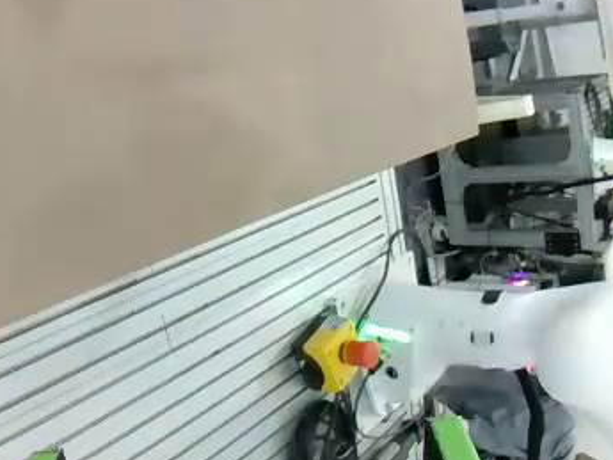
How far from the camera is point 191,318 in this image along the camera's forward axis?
71.9 centimetres

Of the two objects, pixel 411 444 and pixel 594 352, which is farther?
pixel 411 444

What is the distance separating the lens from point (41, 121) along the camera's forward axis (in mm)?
419

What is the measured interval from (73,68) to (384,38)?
1.492 feet

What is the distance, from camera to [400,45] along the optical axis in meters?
0.823

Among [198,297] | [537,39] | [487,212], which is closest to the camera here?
[198,297]

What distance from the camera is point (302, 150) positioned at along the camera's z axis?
0.656 m

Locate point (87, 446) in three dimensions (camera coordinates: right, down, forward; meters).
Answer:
(-0.219, 0.219, 0.602)

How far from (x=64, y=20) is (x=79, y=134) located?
0.281ft

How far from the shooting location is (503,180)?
8.559ft

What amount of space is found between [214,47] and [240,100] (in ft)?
0.183

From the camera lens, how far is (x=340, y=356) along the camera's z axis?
0.848 meters

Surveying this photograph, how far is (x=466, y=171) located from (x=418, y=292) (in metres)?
1.797

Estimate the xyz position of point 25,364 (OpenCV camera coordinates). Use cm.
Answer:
(-25.9, 12.4, 55.0)

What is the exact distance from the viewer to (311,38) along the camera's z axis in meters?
0.667

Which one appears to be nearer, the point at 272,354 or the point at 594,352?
the point at 594,352

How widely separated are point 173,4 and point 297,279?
0.450m

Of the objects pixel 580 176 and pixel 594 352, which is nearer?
pixel 594 352

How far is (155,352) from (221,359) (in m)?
0.105

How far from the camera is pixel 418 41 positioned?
862 millimetres

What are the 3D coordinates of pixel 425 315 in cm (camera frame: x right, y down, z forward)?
(17.5, 12.3, 93.0)

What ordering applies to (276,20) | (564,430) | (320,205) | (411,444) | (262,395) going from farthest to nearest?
1. (564,430)
2. (411,444)
3. (320,205)
4. (262,395)
5. (276,20)

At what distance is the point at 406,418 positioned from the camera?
43.00 inches
